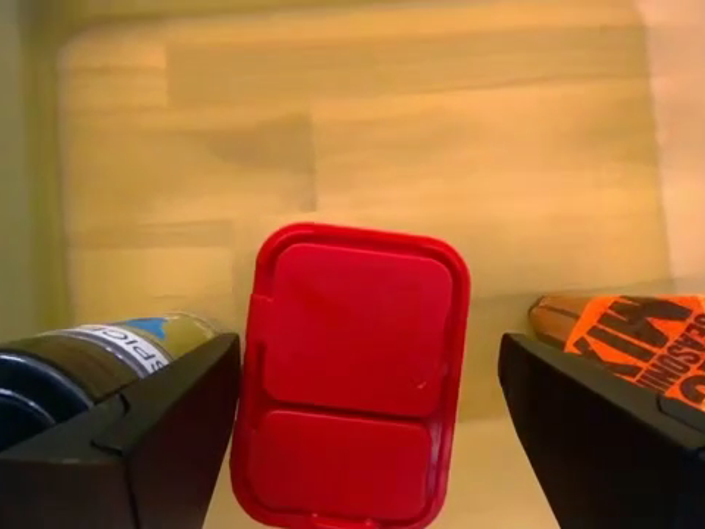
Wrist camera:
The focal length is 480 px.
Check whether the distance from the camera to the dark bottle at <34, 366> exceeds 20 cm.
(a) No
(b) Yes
a
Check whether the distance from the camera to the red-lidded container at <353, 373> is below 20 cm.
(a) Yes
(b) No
a
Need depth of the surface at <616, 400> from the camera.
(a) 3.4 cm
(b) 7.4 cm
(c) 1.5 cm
b
